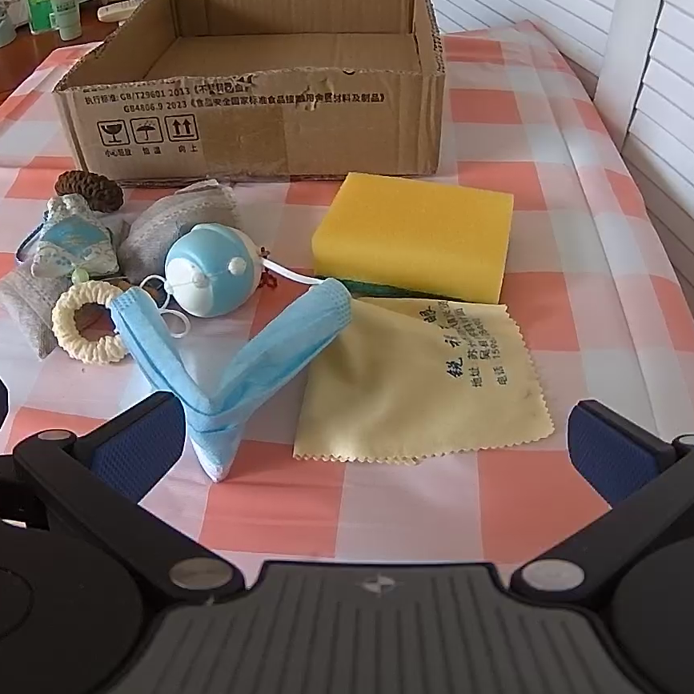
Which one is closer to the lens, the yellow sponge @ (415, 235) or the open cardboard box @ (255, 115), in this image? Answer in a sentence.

From the camera's viewpoint, the closer of the yellow sponge @ (415, 235) and the open cardboard box @ (255, 115) is the yellow sponge.

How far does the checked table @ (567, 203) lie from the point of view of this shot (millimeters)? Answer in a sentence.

From the lens, the checked table @ (567, 203) is about 378 mm away.

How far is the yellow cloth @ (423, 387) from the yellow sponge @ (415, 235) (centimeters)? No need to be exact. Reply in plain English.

Straight-line distance, the yellow cloth @ (423, 387) to the yellow sponge @ (415, 235): 8 cm.

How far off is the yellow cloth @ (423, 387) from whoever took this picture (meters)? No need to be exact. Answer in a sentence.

The yellow cloth @ (423, 387) is at a depth of 0.27 m.

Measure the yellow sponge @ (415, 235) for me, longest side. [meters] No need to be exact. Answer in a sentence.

The length of the yellow sponge @ (415, 235) is about 0.10 m.

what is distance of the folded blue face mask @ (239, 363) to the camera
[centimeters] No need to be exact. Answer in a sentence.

The range from the camera to the folded blue face mask @ (239, 363) is 22 cm.

